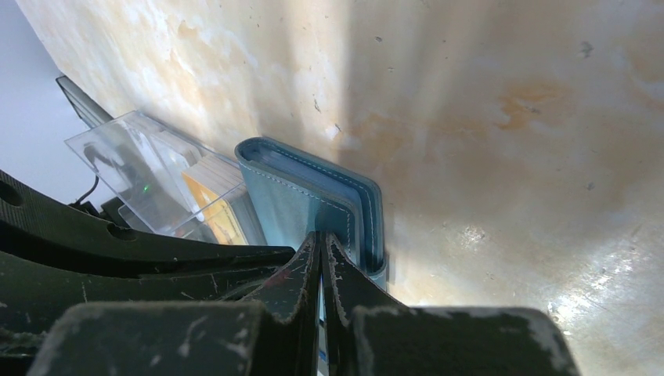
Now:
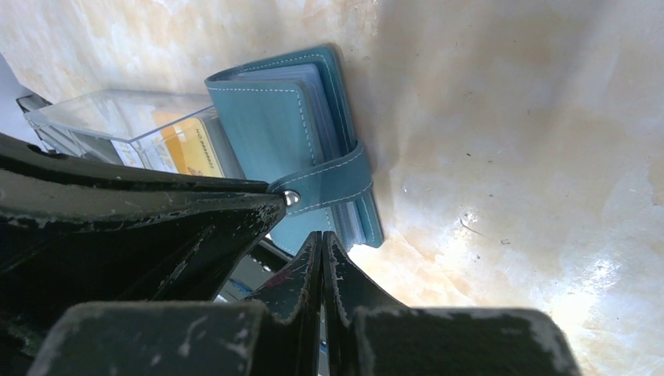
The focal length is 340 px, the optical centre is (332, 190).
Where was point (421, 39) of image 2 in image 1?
[448, 215]
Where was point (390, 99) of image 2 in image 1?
[412, 242]
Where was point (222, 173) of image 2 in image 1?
[246, 240]
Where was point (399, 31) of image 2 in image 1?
[427, 200]
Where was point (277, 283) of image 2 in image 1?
on the gripper
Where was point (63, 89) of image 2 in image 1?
[99, 92]
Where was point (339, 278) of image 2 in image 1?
on the gripper
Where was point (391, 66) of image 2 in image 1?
[416, 221]
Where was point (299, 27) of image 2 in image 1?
[326, 151]
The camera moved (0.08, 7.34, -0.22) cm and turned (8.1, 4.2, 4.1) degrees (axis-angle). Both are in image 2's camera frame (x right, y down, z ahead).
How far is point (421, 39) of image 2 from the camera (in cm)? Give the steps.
Same point in image 1: (448, 215)
Lens distortion: small
With the camera's turn undone = (448, 215) rotated by (-8.1, -4.2, -4.1) degrees = (426, 255)
Disparity in y = 255 − 39 = 216 px
Pixels from centre = 255 − 190 = 65 px
Depth = (focal length × move down − pixels from centre × move ahead) ÷ disparity = (340 × 7.34 − 65 × (-0.22)) ÷ 216 = (2495.6 − (-14.3)) ÷ 216 = 2509.9 ÷ 216 = 11.6 cm
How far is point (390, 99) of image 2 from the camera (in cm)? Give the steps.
Same point in image 1: (412, 242)
Lens distortion: small
With the camera's turn undone = (412, 242) rotated by (-8.1, -4.2, -4.1) degrees = (393, 286)
Disparity in y = 286 − 99 = 187 px
Pixels from centre = 286 − 190 = 96 px
Depth = (focal length × move down − pixels from centre × move ahead) ÷ disparity = (340 × 7.34 − 96 × (-0.22)) ÷ 187 = (2495.6 − (-21.12)) ÷ 187 = 2516.72 ÷ 187 = 13.5 cm
